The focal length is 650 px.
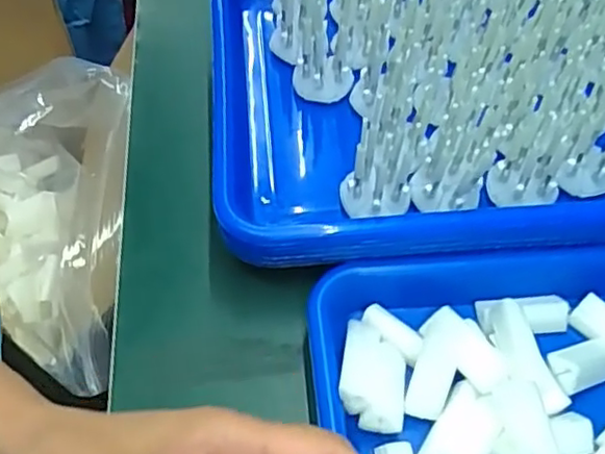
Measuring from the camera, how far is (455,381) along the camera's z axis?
1.103 ft

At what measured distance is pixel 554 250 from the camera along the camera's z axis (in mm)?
366

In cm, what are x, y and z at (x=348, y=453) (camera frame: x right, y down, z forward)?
(1.5, 7.7, 22.9)

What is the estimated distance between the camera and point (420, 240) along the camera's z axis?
35.8 cm

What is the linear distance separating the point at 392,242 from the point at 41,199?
1.407 feet

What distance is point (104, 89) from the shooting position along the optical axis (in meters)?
0.619

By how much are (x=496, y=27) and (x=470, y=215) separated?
0.167 meters

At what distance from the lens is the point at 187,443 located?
227mm

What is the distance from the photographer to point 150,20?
1.844ft

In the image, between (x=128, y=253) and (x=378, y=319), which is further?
(x=128, y=253)

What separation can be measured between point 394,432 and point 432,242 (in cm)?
10.2

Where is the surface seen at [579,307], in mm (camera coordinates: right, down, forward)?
(148, 43, 366)

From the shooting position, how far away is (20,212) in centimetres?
64.2

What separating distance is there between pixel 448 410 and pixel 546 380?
5.0 centimetres

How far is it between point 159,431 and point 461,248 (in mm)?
201

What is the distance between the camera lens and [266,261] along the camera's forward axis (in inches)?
14.12

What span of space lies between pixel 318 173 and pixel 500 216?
13.2 cm

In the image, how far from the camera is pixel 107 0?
3.630 feet

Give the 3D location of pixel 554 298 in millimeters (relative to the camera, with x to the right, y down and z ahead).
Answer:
(137, 38, 369)
